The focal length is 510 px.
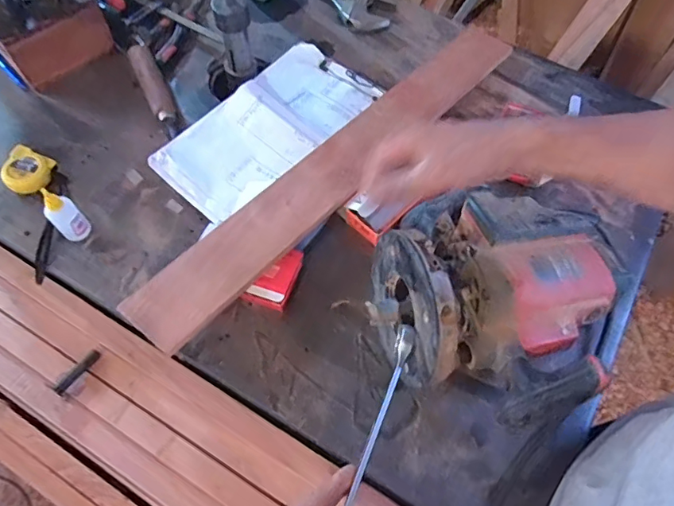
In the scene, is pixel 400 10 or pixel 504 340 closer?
pixel 504 340

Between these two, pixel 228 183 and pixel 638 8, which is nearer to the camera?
pixel 228 183

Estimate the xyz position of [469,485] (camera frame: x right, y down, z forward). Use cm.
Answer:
(13.6, 23.9, 52.1)

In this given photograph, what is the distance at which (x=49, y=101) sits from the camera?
2.405 feet

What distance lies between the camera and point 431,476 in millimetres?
523

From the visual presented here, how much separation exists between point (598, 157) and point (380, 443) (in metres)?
0.345

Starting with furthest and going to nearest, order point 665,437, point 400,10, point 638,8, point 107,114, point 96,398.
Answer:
1. point 638,8
2. point 400,10
3. point 107,114
4. point 96,398
5. point 665,437

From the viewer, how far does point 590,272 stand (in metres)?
0.534

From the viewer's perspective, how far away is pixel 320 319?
23.65 inches

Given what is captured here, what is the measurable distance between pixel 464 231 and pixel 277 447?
1.028 feet

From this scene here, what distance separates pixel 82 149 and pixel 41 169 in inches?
2.56

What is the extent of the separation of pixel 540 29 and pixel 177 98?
1372 millimetres

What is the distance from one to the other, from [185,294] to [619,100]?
690 mm

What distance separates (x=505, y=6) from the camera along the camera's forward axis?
5.251 ft

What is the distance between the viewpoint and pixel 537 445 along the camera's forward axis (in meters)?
0.538

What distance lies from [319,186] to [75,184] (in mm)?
324

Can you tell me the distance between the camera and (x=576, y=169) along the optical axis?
15.95 inches

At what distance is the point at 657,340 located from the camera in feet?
4.630

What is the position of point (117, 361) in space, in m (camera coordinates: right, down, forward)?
(-0.258, 0.128, 0.595)

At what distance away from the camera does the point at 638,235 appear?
0.660 meters

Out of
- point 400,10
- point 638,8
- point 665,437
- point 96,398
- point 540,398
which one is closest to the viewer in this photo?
point 665,437

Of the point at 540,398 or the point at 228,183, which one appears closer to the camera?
the point at 540,398

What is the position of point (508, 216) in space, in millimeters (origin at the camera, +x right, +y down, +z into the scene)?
(180, -39, 531)
